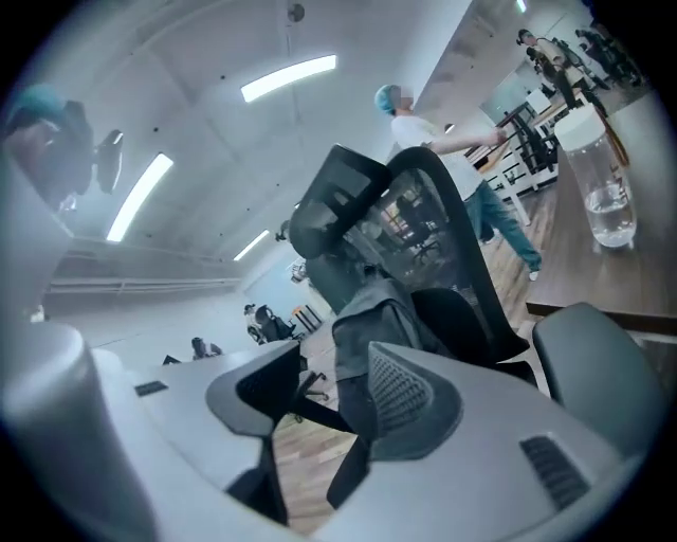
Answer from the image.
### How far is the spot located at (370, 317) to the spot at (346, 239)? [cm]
25 cm

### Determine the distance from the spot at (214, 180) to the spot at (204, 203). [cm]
58 cm

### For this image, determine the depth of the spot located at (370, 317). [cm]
27 cm

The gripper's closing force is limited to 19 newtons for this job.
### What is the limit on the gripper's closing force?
The closing force is limited to 19 newtons.

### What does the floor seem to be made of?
The floor seems to be made of wood or wood-look planks.

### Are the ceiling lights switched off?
No, they are on.

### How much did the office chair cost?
I can't tell what the chair cost from the photo.

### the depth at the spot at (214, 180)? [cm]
242 cm

